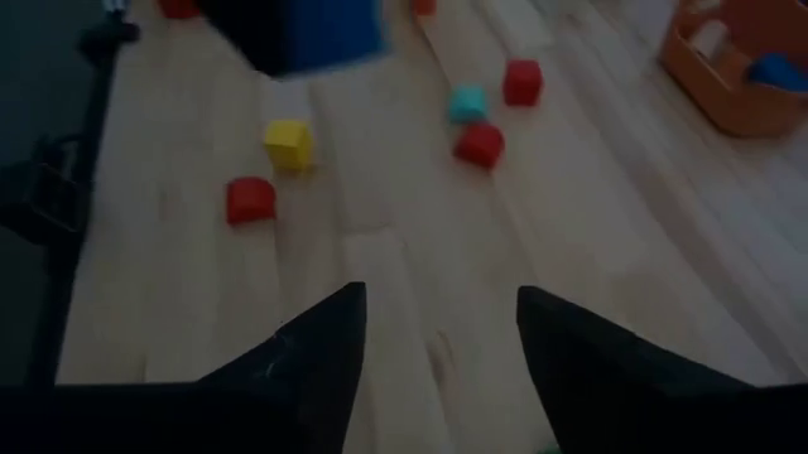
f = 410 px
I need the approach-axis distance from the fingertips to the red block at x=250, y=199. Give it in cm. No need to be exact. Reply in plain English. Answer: Depth-wise, along the approach, the red block at x=250, y=199 lies in front of the fingers by 21 cm.
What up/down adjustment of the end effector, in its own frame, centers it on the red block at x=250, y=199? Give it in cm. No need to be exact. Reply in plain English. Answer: The up/down offset of the red block at x=250, y=199 from the tool axis, in the tool frame, is 4 cm down.
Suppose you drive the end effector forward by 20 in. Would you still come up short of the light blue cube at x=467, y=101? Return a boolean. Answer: false
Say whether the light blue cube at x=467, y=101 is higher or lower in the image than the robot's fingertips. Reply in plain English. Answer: In the image, the light blue cube at x=467, y=101 appears higher than the robot's fingertips.
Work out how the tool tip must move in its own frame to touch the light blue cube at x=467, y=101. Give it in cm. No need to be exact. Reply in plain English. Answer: In the gripper's frame, the offset from the fingertips to the light blue cube at x=467, y=101 is 4 cm to the right, 3 cm up and 30 cm forward.
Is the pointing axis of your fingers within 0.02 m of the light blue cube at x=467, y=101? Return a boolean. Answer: false
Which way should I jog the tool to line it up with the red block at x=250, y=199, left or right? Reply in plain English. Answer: With respect to the fingers, the red block at x=250, y=199 is located on the left.
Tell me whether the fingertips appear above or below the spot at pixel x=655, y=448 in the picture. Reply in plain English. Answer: The fingertips appear above the spot at pixel x=655, y=448 in the picture.
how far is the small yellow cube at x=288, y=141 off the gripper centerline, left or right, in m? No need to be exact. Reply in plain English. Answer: The TCP must translate sideways to align with the small yellow cube at x=288, y=141, by 0.11 m to the left.
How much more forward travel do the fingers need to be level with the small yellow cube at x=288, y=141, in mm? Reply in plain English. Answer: The forward distance from the fingertips along the approach axis to the small yellow cube at x=288, y=141 is 243 mm.
